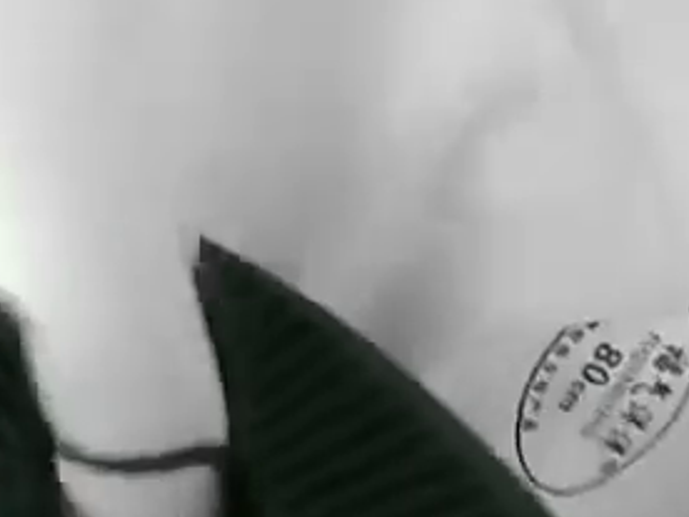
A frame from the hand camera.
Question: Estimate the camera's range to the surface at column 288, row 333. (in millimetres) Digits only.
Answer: 115

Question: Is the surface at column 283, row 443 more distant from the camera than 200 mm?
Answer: No

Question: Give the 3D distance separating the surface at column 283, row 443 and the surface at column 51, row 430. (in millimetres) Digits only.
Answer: 23

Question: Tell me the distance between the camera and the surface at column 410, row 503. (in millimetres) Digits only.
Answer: 95

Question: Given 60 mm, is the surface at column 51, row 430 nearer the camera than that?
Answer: No

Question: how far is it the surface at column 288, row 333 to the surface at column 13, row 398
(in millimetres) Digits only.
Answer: 28

